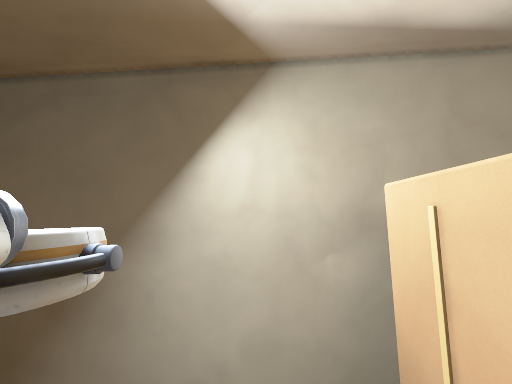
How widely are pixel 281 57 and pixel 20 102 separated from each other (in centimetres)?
156.6

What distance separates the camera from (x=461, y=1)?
3.976 feet

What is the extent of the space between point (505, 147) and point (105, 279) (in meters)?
2.358

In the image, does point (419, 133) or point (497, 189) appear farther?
point (419, 133)

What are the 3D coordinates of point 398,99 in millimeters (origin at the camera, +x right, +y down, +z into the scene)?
(816, -530, 1593)

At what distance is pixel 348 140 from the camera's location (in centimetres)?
158.3

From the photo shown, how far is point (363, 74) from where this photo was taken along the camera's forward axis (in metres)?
1.610

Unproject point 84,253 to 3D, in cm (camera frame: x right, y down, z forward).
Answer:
(-21.2, 7.6, 34.4)

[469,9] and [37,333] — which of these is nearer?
[469,9]

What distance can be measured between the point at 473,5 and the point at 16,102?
2449 mm

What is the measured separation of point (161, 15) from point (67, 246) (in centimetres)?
123.2

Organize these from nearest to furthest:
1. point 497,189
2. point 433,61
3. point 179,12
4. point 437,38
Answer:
point 497,189
point 179,12
point 437,38
point 433,61

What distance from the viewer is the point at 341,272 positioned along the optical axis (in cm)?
152.8

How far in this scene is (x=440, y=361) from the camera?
32.16 inches

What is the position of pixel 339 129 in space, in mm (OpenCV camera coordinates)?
(477, -357, 1590)

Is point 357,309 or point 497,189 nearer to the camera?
point 497,189

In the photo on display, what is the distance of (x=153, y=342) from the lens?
152.8cm

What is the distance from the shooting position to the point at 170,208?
1582 mm

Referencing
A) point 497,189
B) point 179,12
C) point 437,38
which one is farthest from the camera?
point 437,38

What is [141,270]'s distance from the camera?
156.0 cm

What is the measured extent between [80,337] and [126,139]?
113.5 cm

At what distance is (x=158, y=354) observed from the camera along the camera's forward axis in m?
1.522

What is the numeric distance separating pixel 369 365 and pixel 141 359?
4.047 ft
